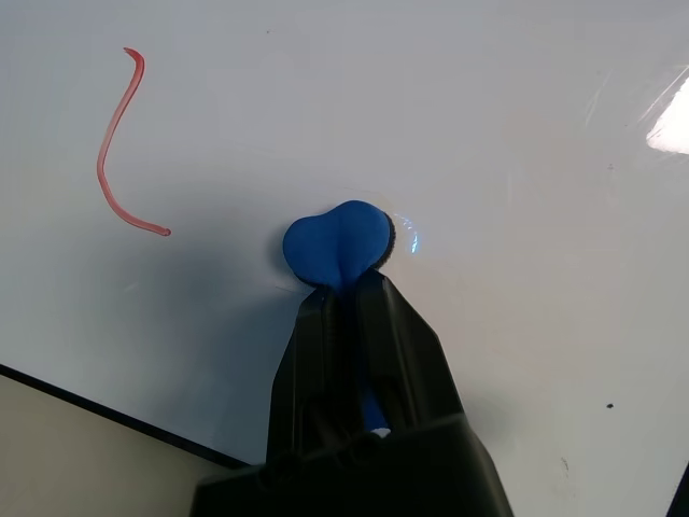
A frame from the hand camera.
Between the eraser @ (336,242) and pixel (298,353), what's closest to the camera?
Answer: Looks like pixel (298,353).
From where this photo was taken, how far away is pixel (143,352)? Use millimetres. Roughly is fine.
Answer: Roughly 164 mm.
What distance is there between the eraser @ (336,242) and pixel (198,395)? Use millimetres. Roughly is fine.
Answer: 83 mm or so.
